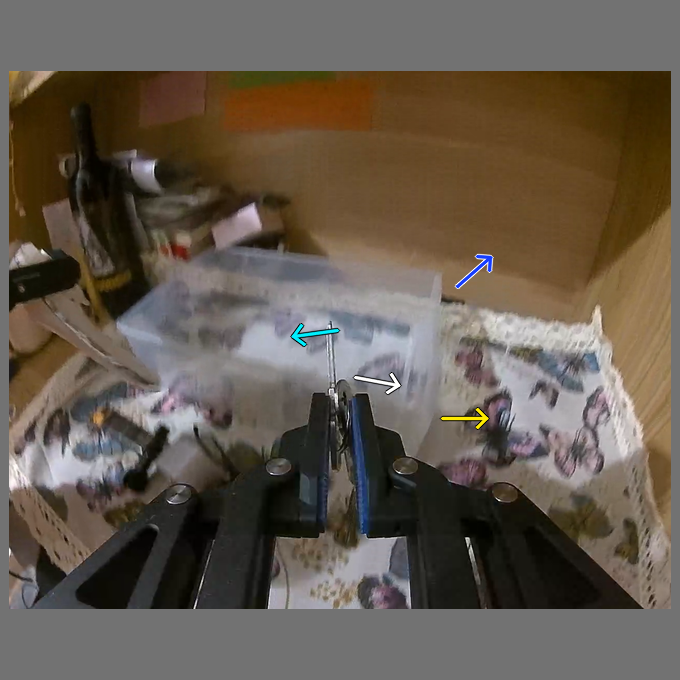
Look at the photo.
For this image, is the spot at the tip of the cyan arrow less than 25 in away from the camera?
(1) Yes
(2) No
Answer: 1
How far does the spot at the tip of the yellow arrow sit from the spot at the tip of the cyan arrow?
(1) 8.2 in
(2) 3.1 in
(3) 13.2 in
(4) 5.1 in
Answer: 1
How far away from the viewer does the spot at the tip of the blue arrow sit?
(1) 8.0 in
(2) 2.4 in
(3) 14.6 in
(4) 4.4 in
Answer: 3
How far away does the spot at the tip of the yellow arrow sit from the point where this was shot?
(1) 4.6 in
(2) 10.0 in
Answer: 2
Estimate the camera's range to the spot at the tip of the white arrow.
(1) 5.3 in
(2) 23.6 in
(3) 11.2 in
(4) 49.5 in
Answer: 3
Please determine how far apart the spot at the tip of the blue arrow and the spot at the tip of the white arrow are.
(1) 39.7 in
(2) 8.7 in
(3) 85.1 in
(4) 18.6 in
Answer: 2
